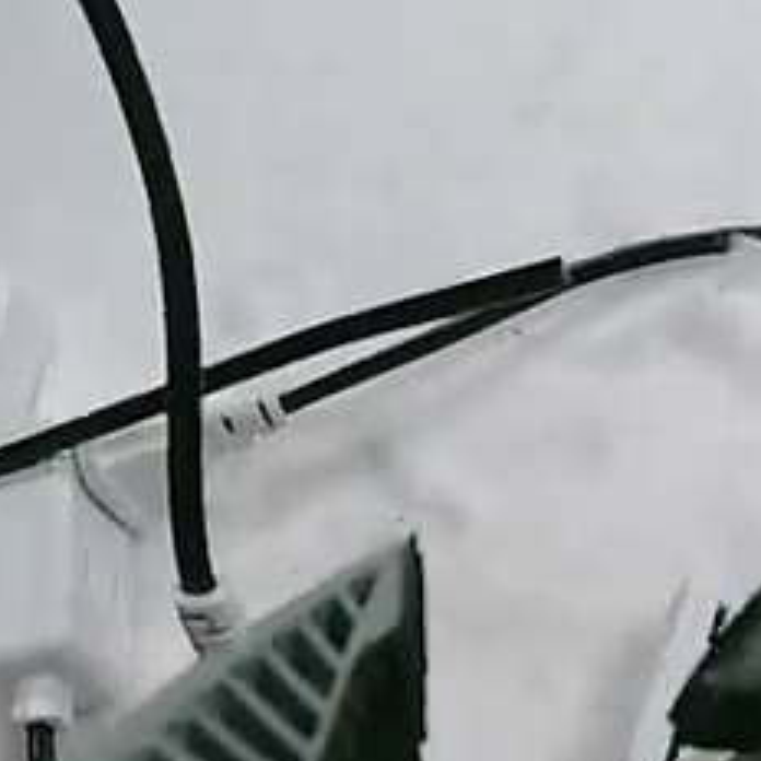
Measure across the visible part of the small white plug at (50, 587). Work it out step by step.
Actual size ≈ 4.4 cm
Edges: (50, 464), (50, 723)
Size in pixels = 723 - 464 = 259 px
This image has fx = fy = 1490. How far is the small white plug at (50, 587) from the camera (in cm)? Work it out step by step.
Depth = focal length × actual size / size in pixels = 1490 × 4.4 / 259 = 25.3 cm
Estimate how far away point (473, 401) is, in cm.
27.4
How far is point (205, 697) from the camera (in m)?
0.105
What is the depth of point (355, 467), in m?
0.273
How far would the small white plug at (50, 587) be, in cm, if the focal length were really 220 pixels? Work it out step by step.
Depth = focal length × actual size / size in pixels = 220 × 4.4 / 259 = 3.7 cm
